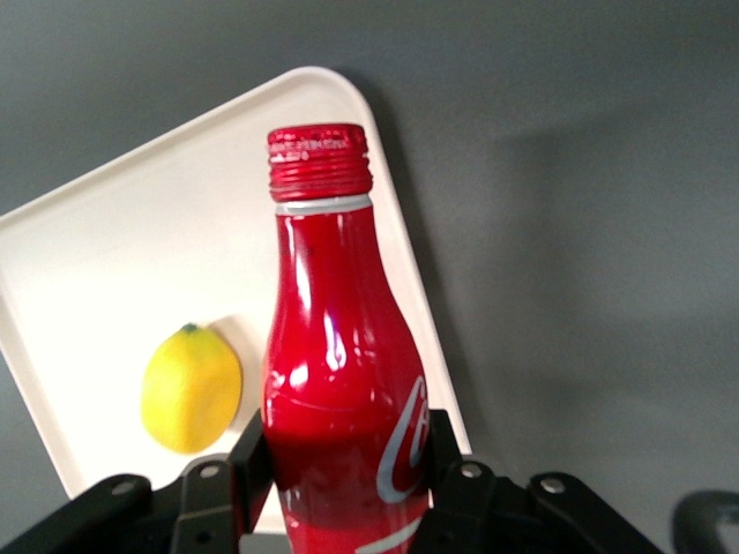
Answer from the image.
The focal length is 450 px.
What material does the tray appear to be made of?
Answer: Smooth, rigid plastic
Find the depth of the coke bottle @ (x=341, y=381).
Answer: It's about 4.3 inches away.
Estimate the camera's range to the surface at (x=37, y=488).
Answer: Roughly 15.7 inches.
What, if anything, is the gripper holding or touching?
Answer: The gripper is holding a red bottle between its fingers.
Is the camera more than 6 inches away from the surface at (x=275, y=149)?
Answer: nope
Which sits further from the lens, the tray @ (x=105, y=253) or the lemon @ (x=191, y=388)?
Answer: That's the tray.
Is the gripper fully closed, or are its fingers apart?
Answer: Its fingers are apart
